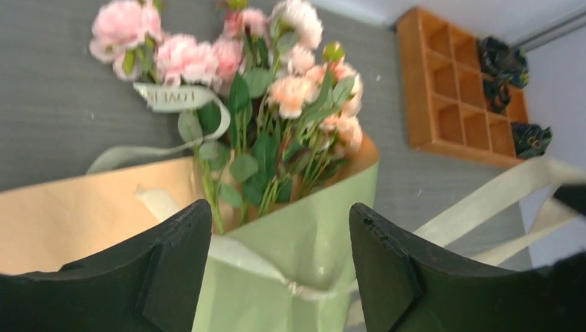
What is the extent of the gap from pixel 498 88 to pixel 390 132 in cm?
26.8

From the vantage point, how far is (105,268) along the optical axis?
6.7 cm

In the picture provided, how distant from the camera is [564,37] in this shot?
0.690 m

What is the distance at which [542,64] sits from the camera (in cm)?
71.7

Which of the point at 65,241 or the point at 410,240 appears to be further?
the point at 65,241

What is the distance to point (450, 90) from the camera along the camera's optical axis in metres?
0.609

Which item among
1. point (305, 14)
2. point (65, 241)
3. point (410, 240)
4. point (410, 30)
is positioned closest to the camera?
point (410, 240)

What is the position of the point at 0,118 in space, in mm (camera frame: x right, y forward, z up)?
(-266, 282, 43)

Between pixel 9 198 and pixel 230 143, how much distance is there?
200mm

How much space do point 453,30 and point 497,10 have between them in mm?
82

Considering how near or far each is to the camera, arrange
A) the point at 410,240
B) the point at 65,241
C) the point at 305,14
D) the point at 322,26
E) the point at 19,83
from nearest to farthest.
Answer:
the point at 410,240, the point at 65,241, the point at 19,83, the point at 305,14, the point at 322,26

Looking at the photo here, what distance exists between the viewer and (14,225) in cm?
23.4

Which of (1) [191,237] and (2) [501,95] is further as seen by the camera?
(2) [501,95]

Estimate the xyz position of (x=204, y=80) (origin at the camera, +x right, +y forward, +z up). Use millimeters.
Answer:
(-91, 330, 89)

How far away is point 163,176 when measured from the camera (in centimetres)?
32.5

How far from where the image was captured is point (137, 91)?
0.349 metres

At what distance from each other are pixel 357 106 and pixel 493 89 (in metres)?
0.395

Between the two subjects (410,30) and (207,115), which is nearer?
(207,115)

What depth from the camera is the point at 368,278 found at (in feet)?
0.367

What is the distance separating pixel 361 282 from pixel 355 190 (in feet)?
0.752

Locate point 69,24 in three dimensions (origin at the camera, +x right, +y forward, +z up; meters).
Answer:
(-0.235, 0.328, 0.148)

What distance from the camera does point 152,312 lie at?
80mm

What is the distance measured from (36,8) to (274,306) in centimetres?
38.3
